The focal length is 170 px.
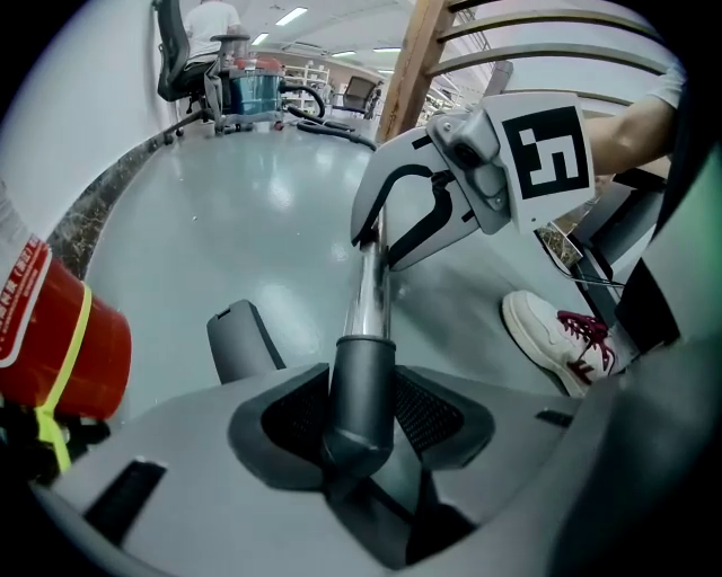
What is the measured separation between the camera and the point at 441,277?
24.7 centimetres

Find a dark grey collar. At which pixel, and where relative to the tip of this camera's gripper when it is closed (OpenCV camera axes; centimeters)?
(362, 382), offset (-0.8, 0.1, -2.3)

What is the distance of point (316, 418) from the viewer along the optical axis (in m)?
0.07

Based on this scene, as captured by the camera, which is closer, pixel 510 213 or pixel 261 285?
pixel 510 213

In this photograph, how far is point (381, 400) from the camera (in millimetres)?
83

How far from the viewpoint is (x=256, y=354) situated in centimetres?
11.2

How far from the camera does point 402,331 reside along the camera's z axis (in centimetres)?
17.8

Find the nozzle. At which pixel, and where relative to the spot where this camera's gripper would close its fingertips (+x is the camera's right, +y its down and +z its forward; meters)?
[239, 339], offset (-0.107, -0.009, 0.007)

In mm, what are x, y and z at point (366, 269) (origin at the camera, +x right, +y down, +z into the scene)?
(3, -12, 137)

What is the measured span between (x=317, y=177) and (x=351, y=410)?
44.7 cm

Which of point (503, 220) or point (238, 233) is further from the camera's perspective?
point (238, 233)

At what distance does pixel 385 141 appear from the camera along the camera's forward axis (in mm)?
836

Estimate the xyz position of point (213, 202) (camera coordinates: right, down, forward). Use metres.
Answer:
(-0.274, -0.153, 0.237)

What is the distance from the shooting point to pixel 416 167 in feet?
0.38

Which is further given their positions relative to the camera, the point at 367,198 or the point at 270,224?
the point at 270,224

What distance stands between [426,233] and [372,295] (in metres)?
0.08

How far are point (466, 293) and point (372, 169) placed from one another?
221 mm

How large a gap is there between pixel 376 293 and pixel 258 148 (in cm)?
73.2

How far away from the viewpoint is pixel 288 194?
0.29 meters
